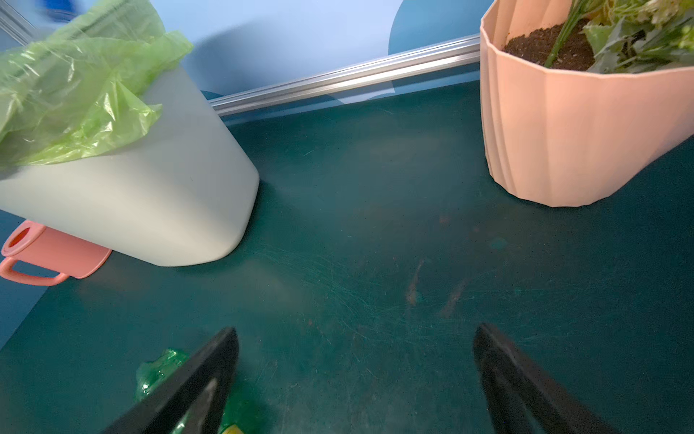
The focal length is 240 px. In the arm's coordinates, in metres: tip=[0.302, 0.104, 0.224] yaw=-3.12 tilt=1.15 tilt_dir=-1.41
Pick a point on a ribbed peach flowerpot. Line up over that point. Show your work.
Ribbed peach flowerpot: at (563, 131)
Spot straight below the gripper: (407, 378)
Error right in the picture ≈ 0.171 m
Error up in the picture ≈ 0.151 m
Picture right, in the arm's axes = (cos(yaw), sin(yaw)) = (cos(-3.12), sin(-3.12)) = (-1.000, -0.022)
Picture up, in the arm's axes = (-sin(yaw), cos(yaw)) = (0.022, -1.000)
Move = error right · picture right + error up · picture up = 0.171 · (-1.000, -0.022) + 0.151 · (0.022, -1.000) = (-0.168, -0.155) m
New position = tip + move = (0.302, 0.104) + (-0.168, -0.155) = (0.134, -0.051) m
Length of the move = √((-0.168)² + (-0.155)²) = 0.229 m
Lined up already (within 0.02 m)? 0.229 ≥ 0.02, so no
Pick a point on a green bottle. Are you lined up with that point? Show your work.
Green bottle: at (161, 370)
Spot straight below the gripper: (407, 378)
Error right in the picture ≈ -0.286 m
Error up in the picture ≈ 0.014 m
Picture right, in the arm's axes = (cos(yaw), sin(yaw)) = (cos(-3.12), sin(-3.12)) = (-1.000, -0.022)
Picture up, in the arm's axes = (-sin(yaw), cos(yaw)) = (0.022, -1.000)
Move = error right · picture right + error up · picture up = -0.286 · (-1.000, -0.022) + 0.014 · (0.022, -1.000) = (0.286, -0.008) m
New position = tip + move = (0.302, 0.104) + (0.286, -0.008) = (0.588, 0.096) m
Length of the move = √(0.286² + (-0.008)²) = 0.286 m
Lined up (within 0.02 m)? 0.286 ≥ 0.02, so no
